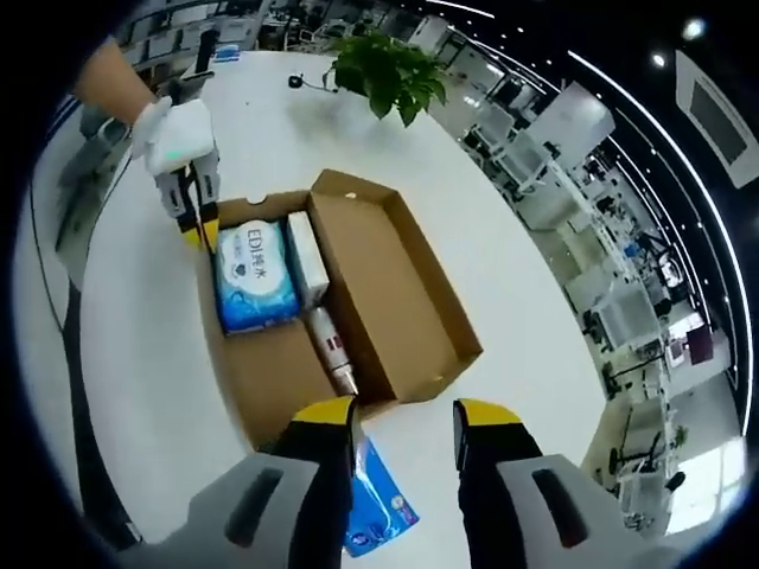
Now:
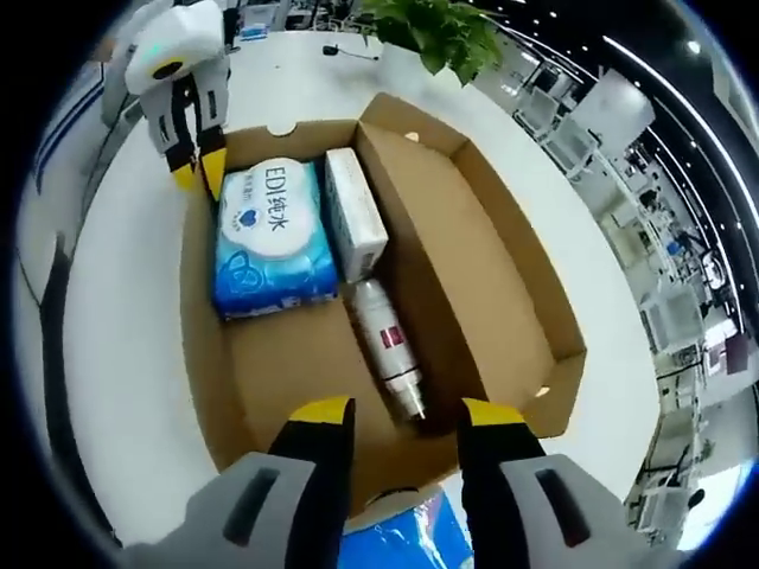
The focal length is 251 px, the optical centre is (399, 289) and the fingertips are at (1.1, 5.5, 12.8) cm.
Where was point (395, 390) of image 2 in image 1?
[338, 376]
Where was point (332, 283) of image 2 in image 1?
[296, 310]
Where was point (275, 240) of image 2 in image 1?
[259, 284]
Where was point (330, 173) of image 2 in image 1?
[291, 232]
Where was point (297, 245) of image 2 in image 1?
[273, 287]
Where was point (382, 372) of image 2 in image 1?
[329, 365]
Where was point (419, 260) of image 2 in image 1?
[347, 296]
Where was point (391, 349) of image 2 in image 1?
[334, 350]
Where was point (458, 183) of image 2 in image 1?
[385, 227]
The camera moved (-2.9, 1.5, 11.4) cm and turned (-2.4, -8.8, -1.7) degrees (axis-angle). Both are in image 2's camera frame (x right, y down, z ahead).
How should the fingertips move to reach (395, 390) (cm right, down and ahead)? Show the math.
Same point in image 1: (338, 376)
Lens distortion: too large to triangulate
Estimated depth ≈ 18.1 cm
Right of the camera ≈ -0.3 cm
Down from the camera ≈ 7.7 cm
From the fingertips = (right, down, depth) - fingertips = (-0.3, 7.7, 18.1) - (1.1, 5.5, 12.8) = (-1.4, 2.2, 5.3) cm
Between the fingers? no
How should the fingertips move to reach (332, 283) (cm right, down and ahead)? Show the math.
Same point in image 1: (296, 310)
Lens distortion: too large to triangulate
Estimated depth ≈ 18.6 cm
Right of the camera = (x - centre x) · depth / focal length = (332 - 399) · 18.6 / 251 = -5.0 cm
Down from the camera = (y - centre y) · depth / focal length = (283 - 289) · 18.6 / 251 = -0.4 cm
From the fingertips = (right, down, depth) - fingertips = (-5.0, -0.4, 18.6) - (1.1, 5.5, 12.8) = (-6.1, -5.9, 5.8) cm
Between the fingers? no
